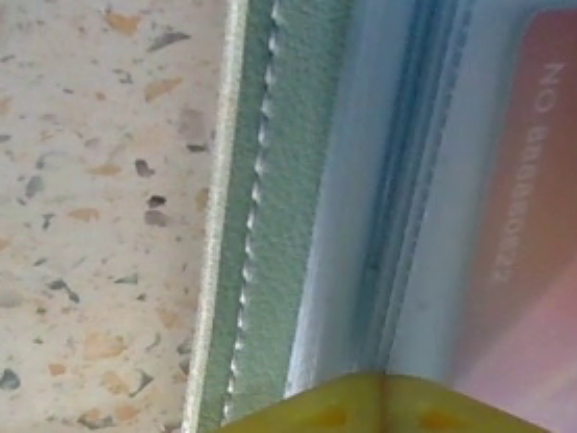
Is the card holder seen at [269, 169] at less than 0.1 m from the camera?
yes

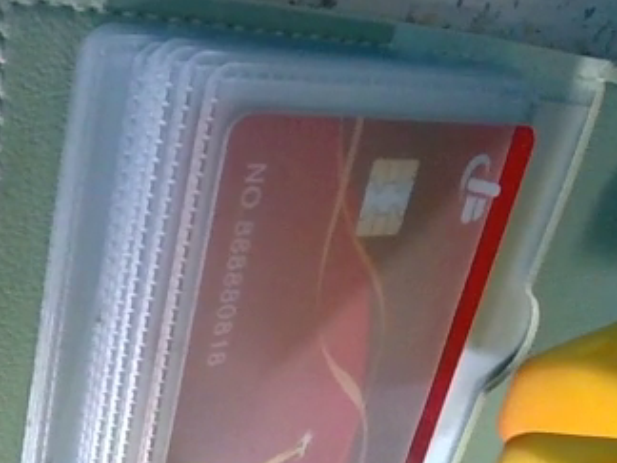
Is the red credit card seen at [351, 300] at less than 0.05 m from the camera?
no

